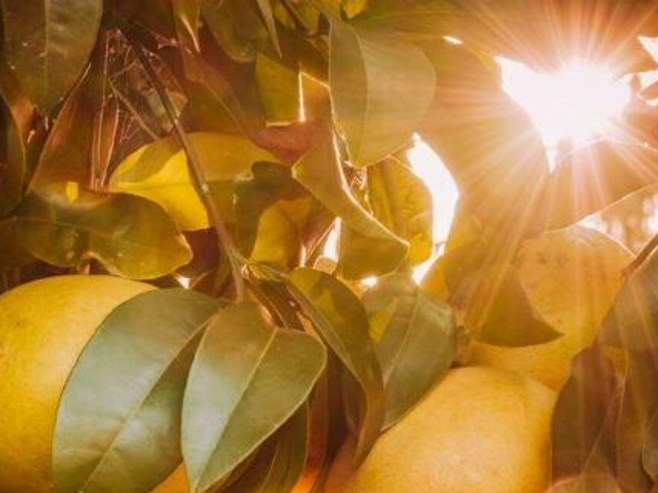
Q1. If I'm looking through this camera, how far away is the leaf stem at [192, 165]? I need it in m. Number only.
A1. 0.635

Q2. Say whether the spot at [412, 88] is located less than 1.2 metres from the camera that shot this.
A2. yes

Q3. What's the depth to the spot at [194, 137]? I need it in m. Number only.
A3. 0.673

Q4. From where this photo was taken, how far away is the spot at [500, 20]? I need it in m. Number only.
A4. 0.629

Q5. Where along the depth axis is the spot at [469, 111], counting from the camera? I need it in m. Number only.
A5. 0.633

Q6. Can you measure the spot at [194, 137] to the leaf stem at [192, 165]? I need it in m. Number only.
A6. 0.042

